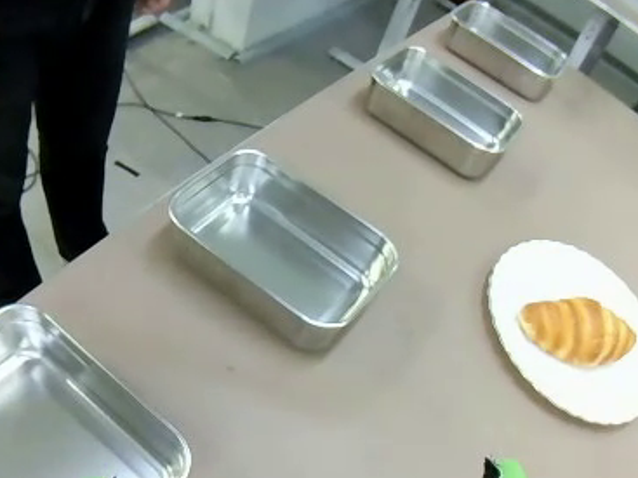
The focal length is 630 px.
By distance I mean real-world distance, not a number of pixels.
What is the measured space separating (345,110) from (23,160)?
0.611 meters

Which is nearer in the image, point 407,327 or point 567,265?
point 407,327

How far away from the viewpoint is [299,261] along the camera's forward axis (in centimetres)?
57.9

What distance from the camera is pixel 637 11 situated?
1.461m

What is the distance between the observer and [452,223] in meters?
0.686

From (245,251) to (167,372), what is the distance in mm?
142

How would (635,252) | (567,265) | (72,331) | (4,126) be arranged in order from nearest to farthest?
(72,331) → (567,265) → (635,252) → (4,126)

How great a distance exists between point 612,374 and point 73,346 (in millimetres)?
520

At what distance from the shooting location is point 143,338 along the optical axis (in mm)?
489

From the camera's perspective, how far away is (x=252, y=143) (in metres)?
0.676

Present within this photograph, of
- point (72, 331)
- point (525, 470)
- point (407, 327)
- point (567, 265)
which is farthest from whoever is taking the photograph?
point (567, 265)

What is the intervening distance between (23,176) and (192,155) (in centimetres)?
89.9

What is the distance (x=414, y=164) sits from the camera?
2.404 feet

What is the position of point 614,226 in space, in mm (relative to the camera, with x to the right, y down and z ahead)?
(393, -25, 779)

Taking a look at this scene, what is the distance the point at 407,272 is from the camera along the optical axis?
0.620 m

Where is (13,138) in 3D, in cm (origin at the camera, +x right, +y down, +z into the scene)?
(-49.9, -17.9, 95.2)

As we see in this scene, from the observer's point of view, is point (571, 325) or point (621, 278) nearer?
point (571, 325)

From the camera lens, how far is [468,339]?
1.922 ft

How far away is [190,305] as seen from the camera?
52.3 centimetres

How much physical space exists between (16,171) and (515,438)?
0.916 meters

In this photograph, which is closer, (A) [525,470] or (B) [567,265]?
(A) [525,470]

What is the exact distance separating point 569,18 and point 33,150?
2684 mm

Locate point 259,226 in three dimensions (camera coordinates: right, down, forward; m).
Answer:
(-0.055, -0.012, 0.591)
